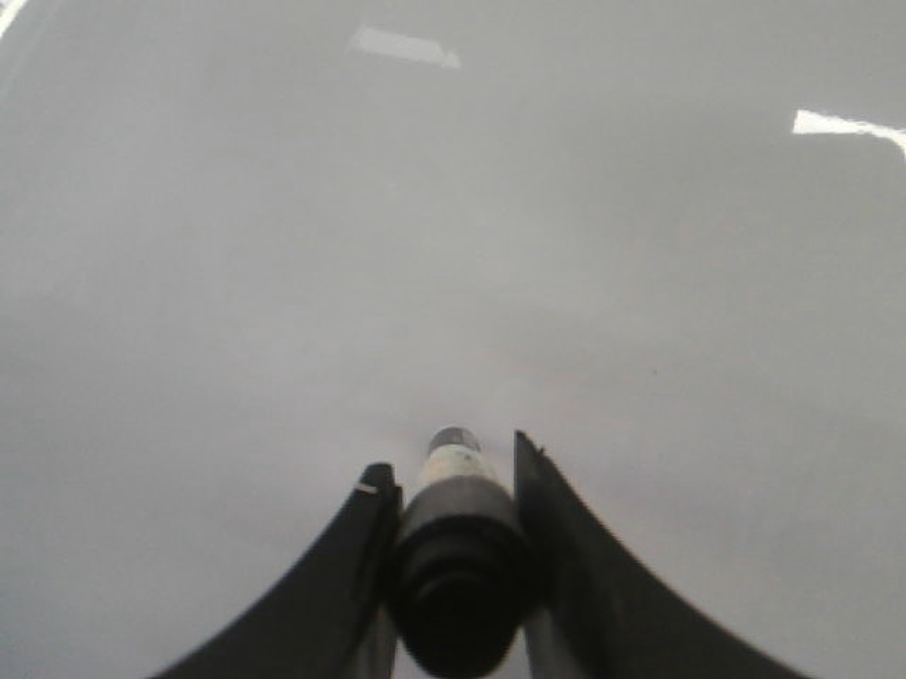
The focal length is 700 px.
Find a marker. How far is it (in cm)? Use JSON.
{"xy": [456, 553], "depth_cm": 8.6}
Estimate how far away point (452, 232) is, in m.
0.218
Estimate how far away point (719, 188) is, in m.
0.204
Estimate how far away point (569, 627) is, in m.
0.068
